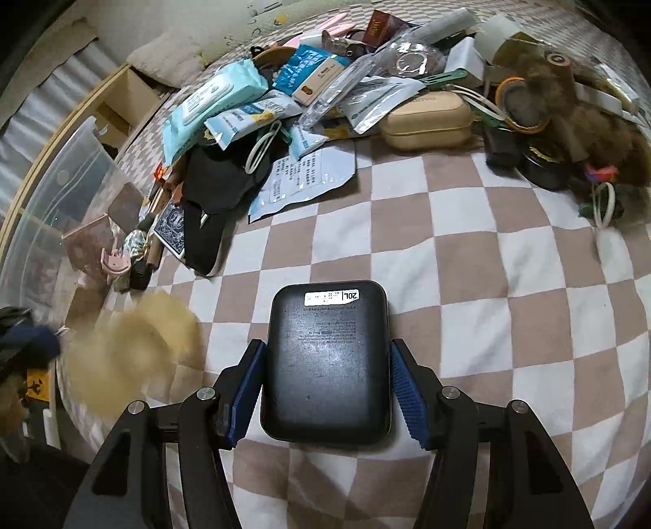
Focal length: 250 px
Which lies at the greater depth: the black cap at (220, 179) or the beige case at (427, 118)?
(A) the beige case
(B) the black cap

B

How far is the black cap at (220, 179) to the beige case at (427, 118)?
(A) 0.32 m
(B) 0.18 m

B

Please tell me the depth of the checkered bedspread at (488, 285) as seen from the camera.
(A) 0.06 m
(B) 0.11 m

B

